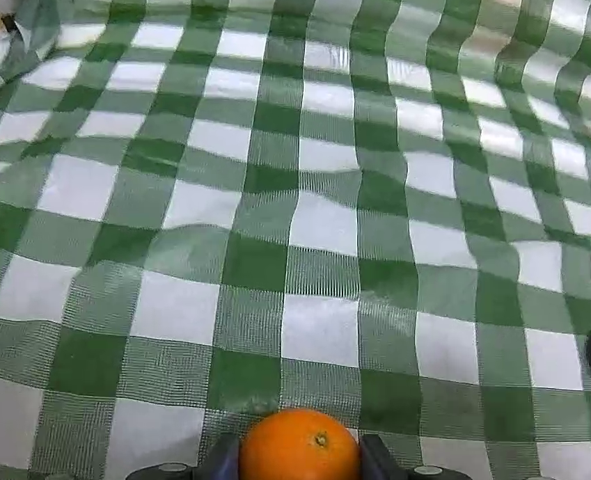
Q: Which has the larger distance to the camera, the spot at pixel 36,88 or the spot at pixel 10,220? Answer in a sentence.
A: Measured from the camera, the farther of the spot at pixel 36,88 and the spot at pixel 10,220 is the spot at pixel 36,88.
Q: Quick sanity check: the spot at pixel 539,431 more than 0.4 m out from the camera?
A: No.
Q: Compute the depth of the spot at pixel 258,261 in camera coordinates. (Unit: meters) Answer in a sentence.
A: In this image, the depth of the spot at pixel 258,261 is roughly 0.226 m.
